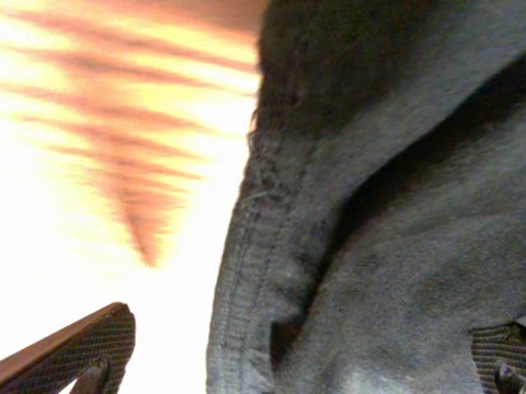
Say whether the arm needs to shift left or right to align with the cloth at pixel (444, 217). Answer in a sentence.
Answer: I'd say right.
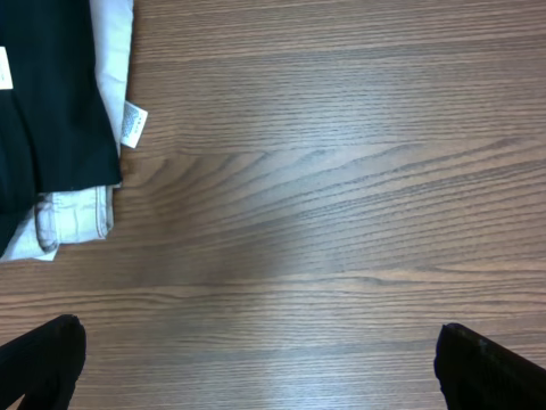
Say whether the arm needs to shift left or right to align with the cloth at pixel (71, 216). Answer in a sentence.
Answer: I'd say left.
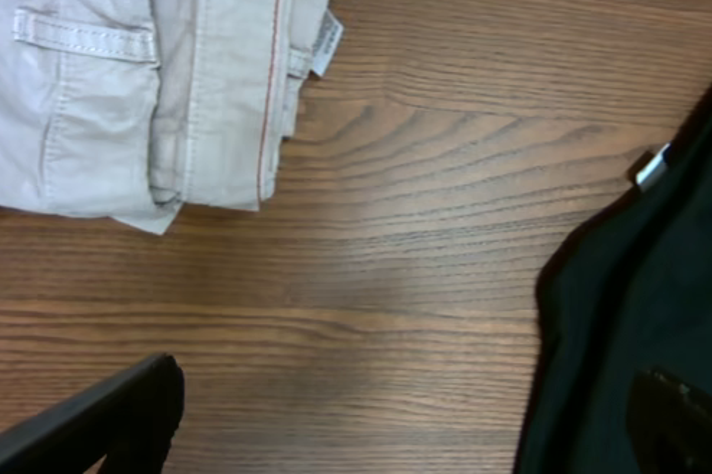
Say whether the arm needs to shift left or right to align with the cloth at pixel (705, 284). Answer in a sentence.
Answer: I'd say right.
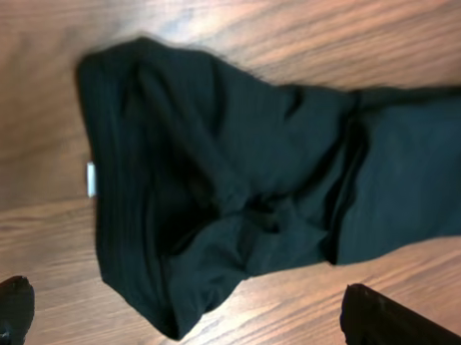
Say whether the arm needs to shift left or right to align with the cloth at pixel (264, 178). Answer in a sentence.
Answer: I'd say right.
